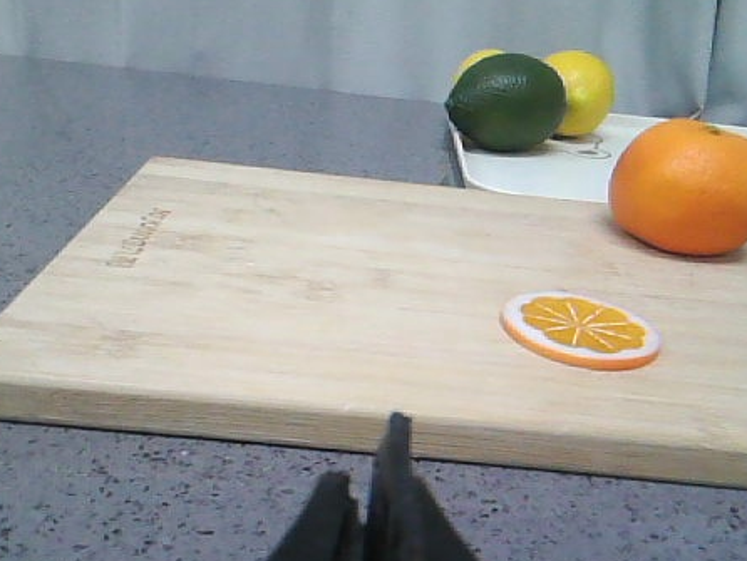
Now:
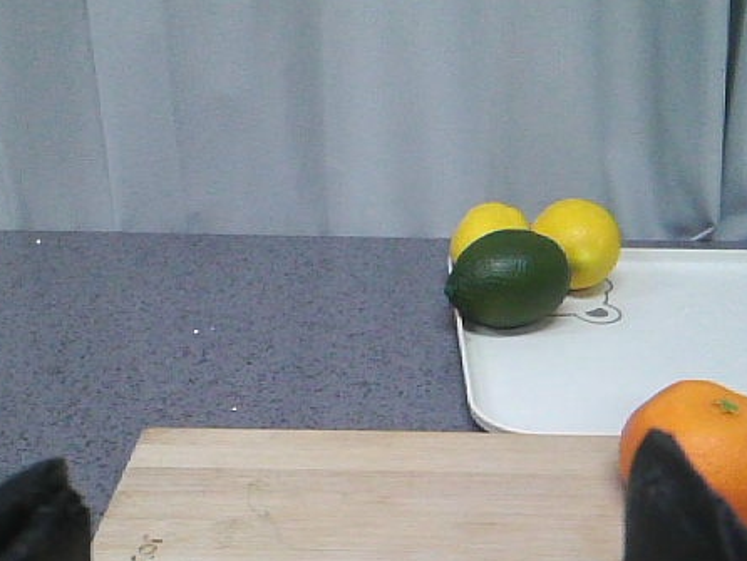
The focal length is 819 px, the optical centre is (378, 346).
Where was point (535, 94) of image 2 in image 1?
out of view
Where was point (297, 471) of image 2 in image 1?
[301, 191]
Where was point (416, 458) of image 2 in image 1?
[414, 195]
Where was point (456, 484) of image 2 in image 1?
[452, 212]
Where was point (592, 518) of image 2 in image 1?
[579, 239]
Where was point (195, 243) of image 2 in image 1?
[199, 81]
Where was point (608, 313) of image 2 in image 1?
[598, 153]
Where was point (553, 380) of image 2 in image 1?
[544, 184]
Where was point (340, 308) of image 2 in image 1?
[341, 129]
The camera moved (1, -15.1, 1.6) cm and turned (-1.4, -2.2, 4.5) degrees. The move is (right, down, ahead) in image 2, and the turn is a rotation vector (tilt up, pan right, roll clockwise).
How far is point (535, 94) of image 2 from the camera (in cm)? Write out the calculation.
Same point in image 1: out of view, so can't triangulate
Depth by eye ≈ 68.0 cm
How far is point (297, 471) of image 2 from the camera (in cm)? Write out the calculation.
Same point in image 1: (301, 191)
Lens distortion: small
With the camera's turn undone = (301, 191) rotated by (1.4, 2.2, -4.5) degrees = (320, 176)
Shift in y = 176 - 471 = -295 px
Pixels from centre = 176 - 346 = -170 px
Depth = (focal length * move down - pixels from centre * move ahead) / shift = (819 * (-15.1) - (-170) * 1.6) / (-295) = (-12366.9 - (-272)) / (-295) = -12094.9 / (-295) = 41.0 cm
